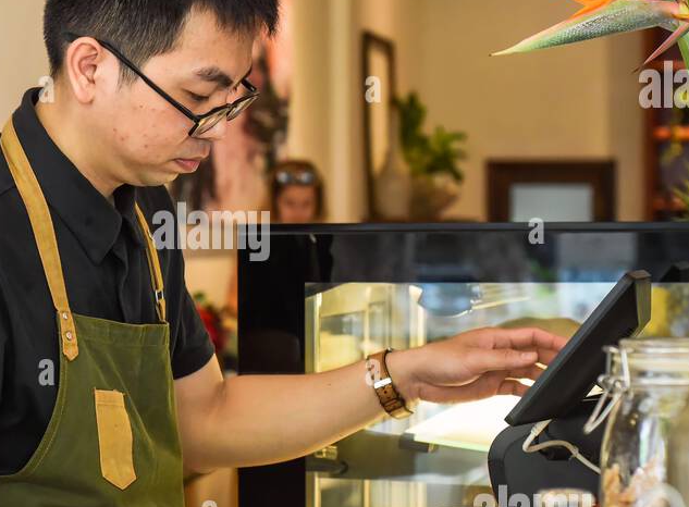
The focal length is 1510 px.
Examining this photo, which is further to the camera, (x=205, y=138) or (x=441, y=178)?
(x=441, y=178)

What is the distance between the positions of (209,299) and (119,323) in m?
4.35

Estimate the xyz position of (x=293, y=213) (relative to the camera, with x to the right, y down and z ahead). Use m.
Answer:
(-0.22, -0.17, 6.40)

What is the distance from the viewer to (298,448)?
1.86 meters

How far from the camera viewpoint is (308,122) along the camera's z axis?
7.34m

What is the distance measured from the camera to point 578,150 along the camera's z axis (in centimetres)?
1055

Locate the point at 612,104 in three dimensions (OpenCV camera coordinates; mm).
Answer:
(1812, -1009, 10503)

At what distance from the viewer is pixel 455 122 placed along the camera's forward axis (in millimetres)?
10652

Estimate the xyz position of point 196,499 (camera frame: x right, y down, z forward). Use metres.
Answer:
(-0.49, 0.81, 4.94)

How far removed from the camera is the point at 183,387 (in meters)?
1.95

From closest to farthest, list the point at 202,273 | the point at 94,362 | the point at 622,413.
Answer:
the point at 622,413 < the point at 94,362 < the point at 202,273

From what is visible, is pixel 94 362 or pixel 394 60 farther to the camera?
pixel 394 60

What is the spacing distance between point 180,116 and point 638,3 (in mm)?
666

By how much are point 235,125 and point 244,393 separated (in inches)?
166

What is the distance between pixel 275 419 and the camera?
1.86 meters

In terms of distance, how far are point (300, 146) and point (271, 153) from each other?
0.65 metres

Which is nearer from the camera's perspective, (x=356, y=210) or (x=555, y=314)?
(x=555, y=314)

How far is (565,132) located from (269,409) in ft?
29.2

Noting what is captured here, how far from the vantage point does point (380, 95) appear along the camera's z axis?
872 centimetres

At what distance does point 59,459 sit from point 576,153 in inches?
364

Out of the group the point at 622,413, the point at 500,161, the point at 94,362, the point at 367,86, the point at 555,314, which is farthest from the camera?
the point at 500,161

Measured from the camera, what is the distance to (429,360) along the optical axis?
1.73 metres

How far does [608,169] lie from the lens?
413 inches
